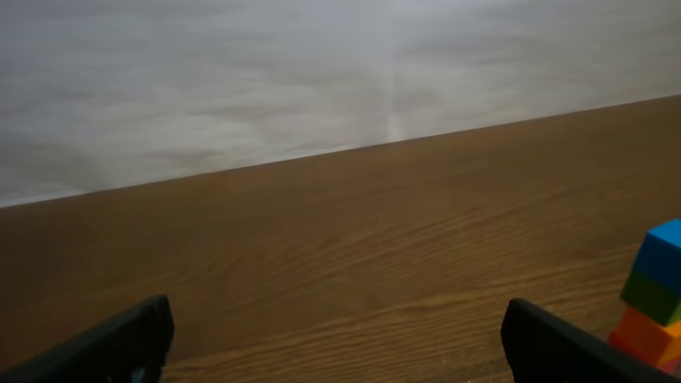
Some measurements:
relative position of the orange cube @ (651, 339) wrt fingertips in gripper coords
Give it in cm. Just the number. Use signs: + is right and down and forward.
[20.2, 11.2, 10.0]
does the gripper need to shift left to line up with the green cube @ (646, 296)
no
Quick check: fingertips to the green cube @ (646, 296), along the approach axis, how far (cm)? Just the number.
10.7
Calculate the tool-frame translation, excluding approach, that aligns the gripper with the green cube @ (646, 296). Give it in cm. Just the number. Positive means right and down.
[19.3, 8.2]
